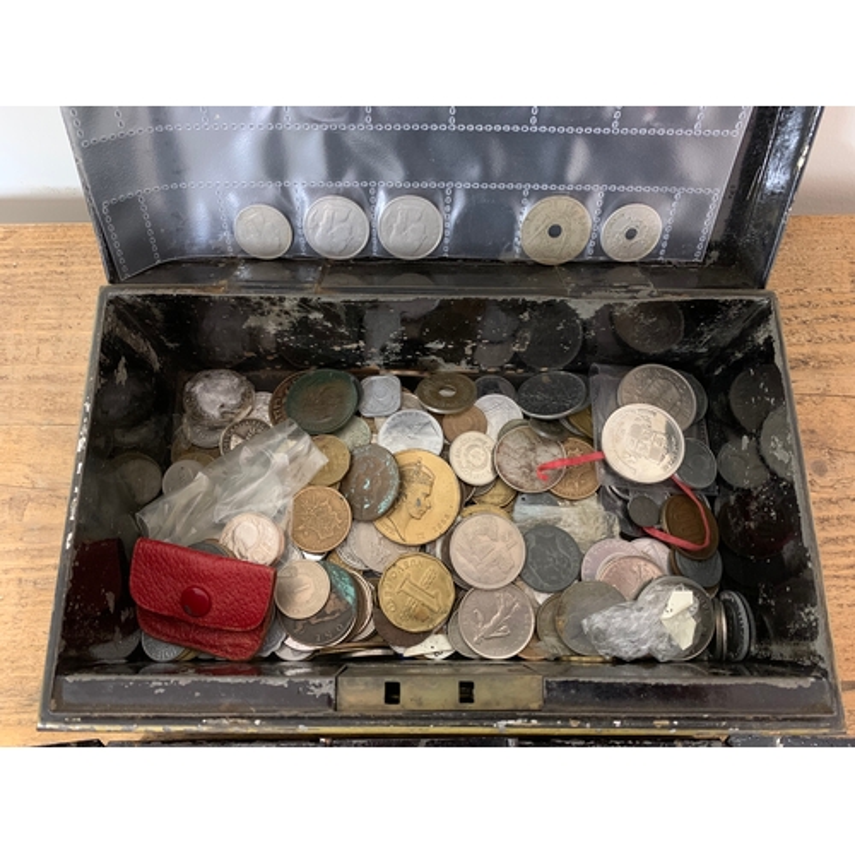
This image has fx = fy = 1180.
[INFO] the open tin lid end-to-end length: 11.4 inches
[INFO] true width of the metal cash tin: 11.0 inches
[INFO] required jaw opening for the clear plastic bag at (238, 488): 1.7 inches
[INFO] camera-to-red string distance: 20.5 inches
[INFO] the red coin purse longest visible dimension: 2.4 inches
